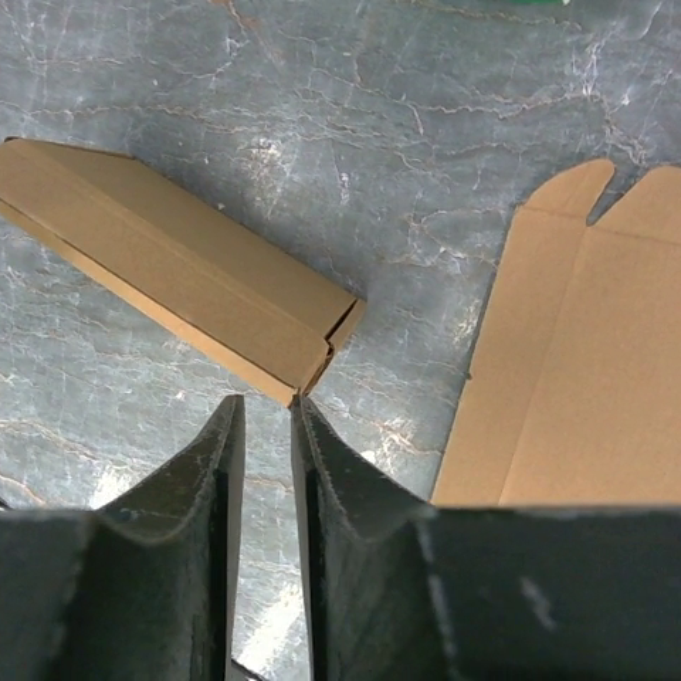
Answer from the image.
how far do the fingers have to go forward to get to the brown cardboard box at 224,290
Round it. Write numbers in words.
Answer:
four centimetres
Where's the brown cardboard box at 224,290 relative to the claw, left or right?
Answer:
left
